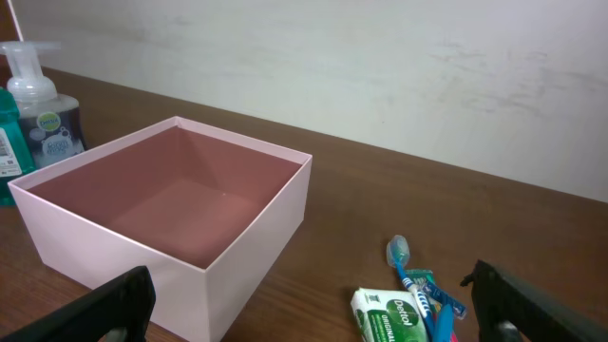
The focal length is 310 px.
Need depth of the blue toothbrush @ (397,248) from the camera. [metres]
Approximately 0.33m
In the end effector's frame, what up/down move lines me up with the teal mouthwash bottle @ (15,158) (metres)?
Down: 0.06m
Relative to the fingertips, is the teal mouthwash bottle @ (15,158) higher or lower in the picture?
Higher
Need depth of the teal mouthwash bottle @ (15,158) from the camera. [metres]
Approximately 0.34m
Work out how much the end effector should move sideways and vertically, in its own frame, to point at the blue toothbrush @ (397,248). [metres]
Right: 0.10m; down: 0.14m
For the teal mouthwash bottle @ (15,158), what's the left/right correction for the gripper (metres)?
Left: 0.32m
